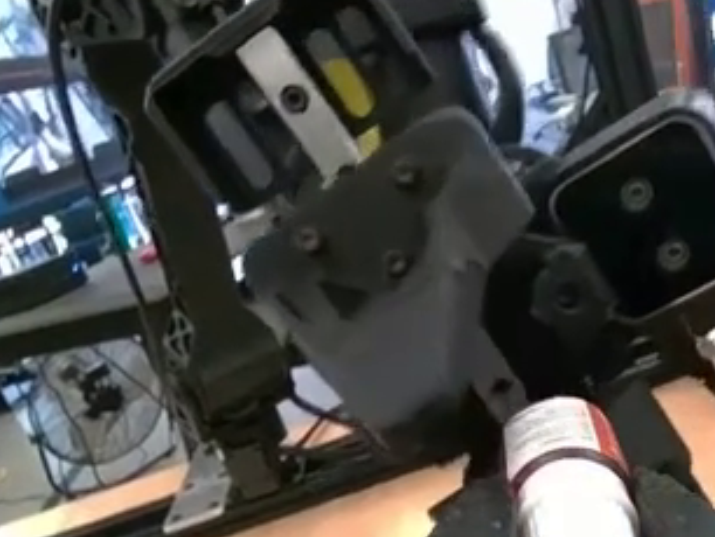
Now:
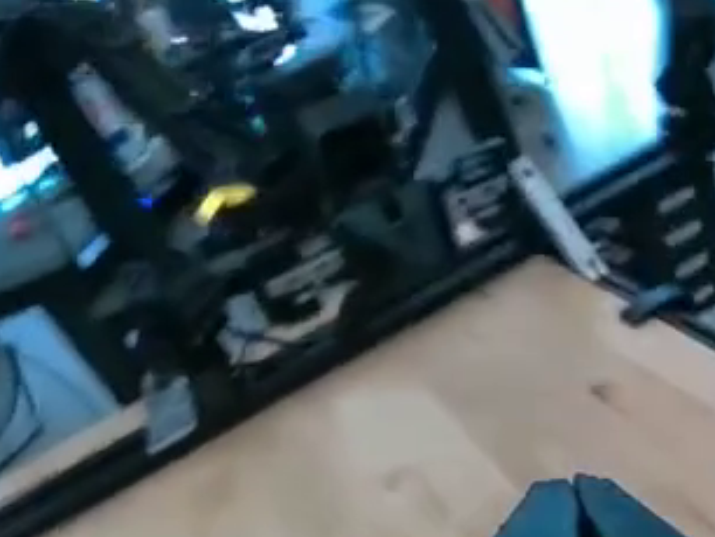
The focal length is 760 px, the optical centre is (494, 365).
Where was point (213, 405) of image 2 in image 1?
[248, 490]
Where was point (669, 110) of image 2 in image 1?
out of view
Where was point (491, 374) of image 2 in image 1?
hidden
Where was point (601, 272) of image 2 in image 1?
out of view
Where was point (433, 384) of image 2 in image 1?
hidden
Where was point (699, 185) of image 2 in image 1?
out of view
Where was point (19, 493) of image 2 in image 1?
out of view
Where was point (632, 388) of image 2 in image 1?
out of view
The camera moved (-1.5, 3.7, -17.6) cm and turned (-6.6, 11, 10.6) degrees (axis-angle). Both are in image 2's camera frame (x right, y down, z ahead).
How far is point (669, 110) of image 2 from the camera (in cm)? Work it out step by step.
In image 1: out of view, so can't triangulate
Depth by eye ≈ 86.9 cm
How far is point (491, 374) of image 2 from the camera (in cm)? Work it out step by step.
In image 1: hidden, so can't triangulate
Depth by eye ≈ 66.3 cm
